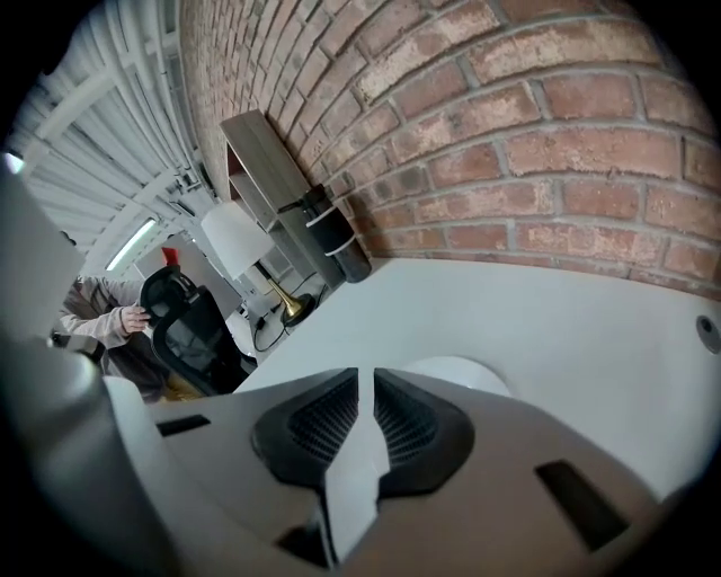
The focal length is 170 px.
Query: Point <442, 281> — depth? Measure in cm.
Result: 29.5cm
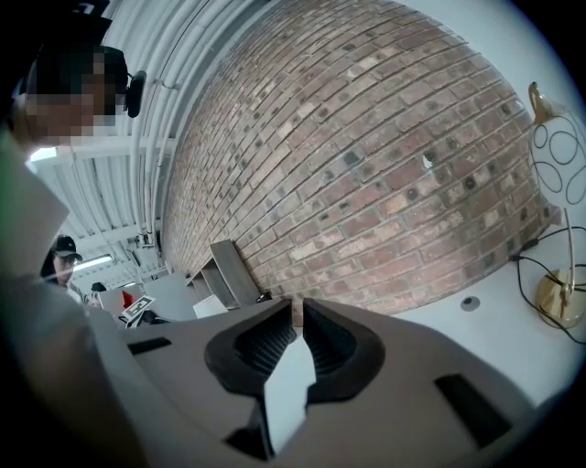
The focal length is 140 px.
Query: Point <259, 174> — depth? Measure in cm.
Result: 52.6cm
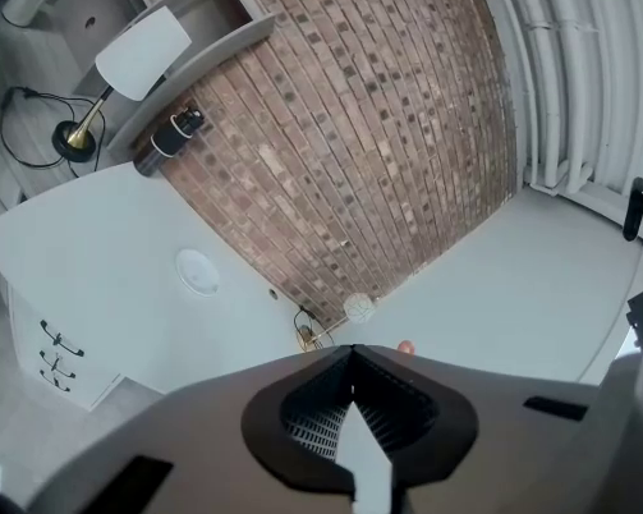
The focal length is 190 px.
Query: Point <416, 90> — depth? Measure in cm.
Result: 58.8cm
